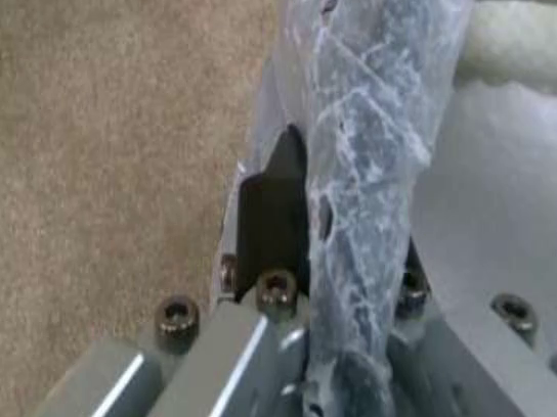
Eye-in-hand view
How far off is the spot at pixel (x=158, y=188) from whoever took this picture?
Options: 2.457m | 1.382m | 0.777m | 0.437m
0.437m
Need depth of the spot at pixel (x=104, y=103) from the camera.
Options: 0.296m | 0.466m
0.466m
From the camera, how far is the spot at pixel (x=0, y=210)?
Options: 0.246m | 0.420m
0.420m
